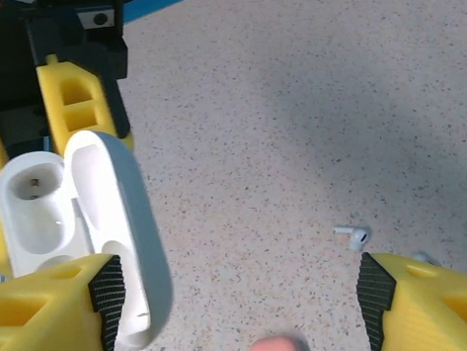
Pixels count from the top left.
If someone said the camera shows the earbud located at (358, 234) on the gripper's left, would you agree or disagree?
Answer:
disagree
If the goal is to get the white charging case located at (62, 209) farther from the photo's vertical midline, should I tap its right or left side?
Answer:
right
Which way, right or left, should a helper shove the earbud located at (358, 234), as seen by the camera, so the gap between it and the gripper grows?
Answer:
right
